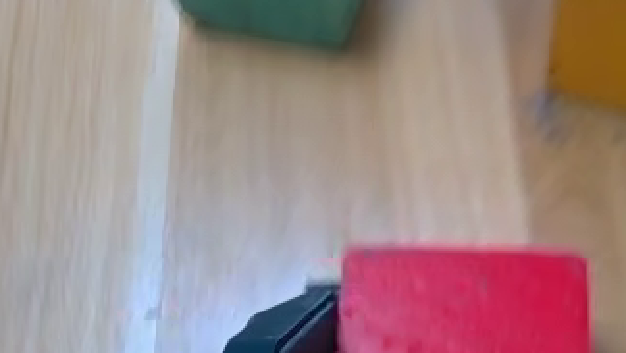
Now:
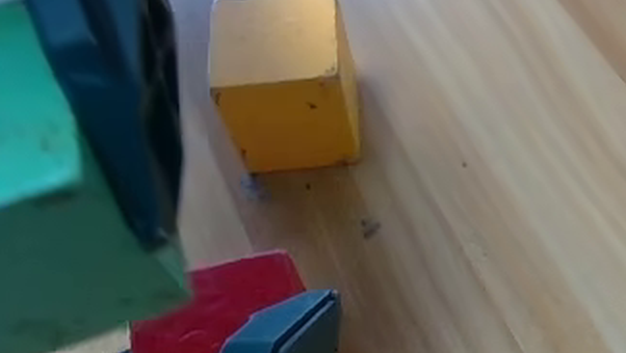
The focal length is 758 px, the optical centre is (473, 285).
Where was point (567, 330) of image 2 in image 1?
out of view
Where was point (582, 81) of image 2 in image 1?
out of view
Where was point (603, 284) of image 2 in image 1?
out of view
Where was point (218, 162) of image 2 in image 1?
[509, 66]
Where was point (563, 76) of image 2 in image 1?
out of view
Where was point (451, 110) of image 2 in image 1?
out of view
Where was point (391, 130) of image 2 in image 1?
out of view
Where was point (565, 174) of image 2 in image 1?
out of view
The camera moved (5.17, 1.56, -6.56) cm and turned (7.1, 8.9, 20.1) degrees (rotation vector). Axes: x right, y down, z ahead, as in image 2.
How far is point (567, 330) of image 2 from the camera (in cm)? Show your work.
Match in image 1: out of view, so can't triangulate
Estimated depth ≈ 22.5 cm
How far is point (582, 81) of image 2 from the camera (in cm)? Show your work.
Match in image 1: out of view, so can't triangulate
Estimated depth ≈ 27.2 cm
